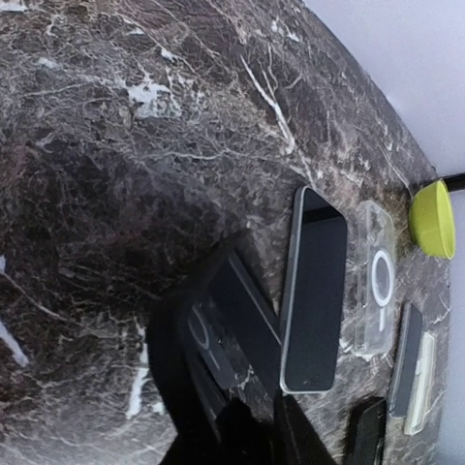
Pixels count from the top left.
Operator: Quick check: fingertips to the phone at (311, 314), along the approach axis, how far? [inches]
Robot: Approx. 4.6 in.
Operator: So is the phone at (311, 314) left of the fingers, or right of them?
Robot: Right.
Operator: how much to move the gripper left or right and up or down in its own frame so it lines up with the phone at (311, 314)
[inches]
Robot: Right 1.9 in, down 2.1 in.
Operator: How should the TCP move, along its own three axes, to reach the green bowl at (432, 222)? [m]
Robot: Right 0.249 m, down 0.054 m, forward 0.295 m.
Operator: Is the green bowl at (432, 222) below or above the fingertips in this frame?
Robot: Above.
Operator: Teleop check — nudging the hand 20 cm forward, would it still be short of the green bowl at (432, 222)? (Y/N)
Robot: Y.
